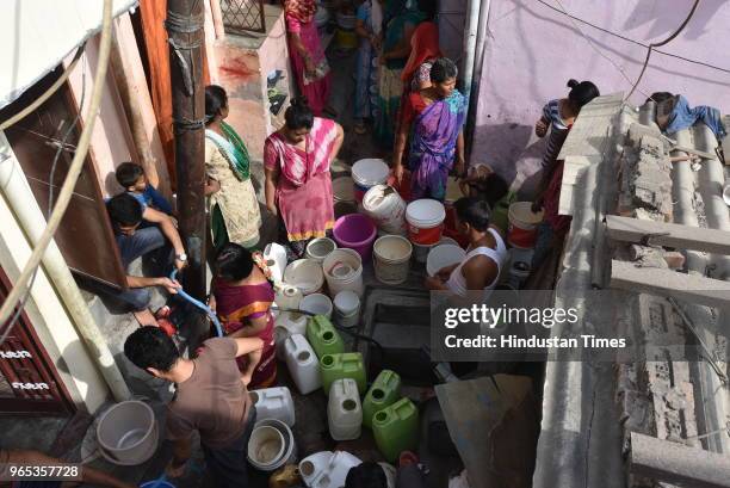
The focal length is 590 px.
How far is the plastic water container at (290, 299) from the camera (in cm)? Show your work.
Edge pixels: (283, 282), (283, 311)
True span ≈ 26.6 cm
Apparent span = 311 − 282 = 29 px
Distance from the camera = focal length × true span ÷ apparent span = 590 × 26.6 ÷ 29 = 541.2 cm
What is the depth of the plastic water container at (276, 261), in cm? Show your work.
Edge pixels: (268, 243), (279, 283)
True span ≈ 40.5 cm
Apparent span = √((279 − 268)² + (283 − 243)²) = 41 px
Distance from the camera = focal length × true span ÷ apparent span = 590 × 40.5 ÷ 41 = 582.8 cm
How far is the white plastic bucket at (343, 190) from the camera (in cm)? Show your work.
Edge pixels: (343, 176), (343, 201)
True span ≈ 31.3 cm
Apparent span = 201 − 176 = 25 px
Distance from the camera = focal length × true span ÷ apparent span = 590 × 31.3 ÷ 25 = 738.7 cm
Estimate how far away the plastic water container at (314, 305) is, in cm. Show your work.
Edge pixels: (300, 301), (332, 310)
True span ≈ 32.0 cm
Apparent span = √((332 − 300)² + (310 − 301)²) = 33 px
Distance from the camera = focal length × true span ÷ apparent span = 590 × 32.0 ÷ 33 = 572.1 cm
